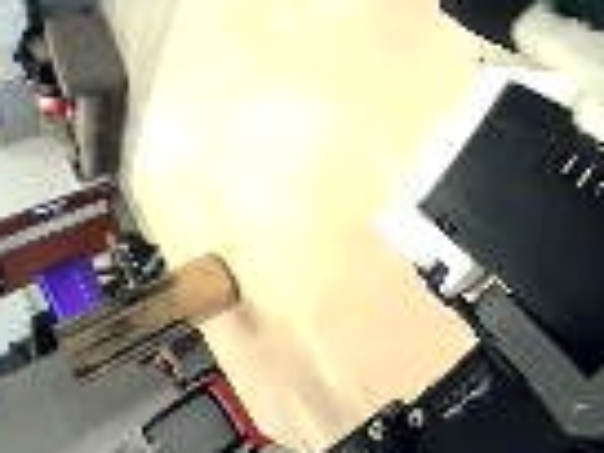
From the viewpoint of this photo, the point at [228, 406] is 1.750 m away.
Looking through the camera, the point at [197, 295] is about 0.494 m away.
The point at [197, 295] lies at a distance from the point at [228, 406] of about 1.570 m.
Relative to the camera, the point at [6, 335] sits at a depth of 2.640 m.
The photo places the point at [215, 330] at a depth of 0.720 m.
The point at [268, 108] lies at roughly 0.317 m from the camera.
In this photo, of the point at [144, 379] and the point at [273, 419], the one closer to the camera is the point at [273, 419].
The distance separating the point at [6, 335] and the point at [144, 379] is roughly 1.937 m.
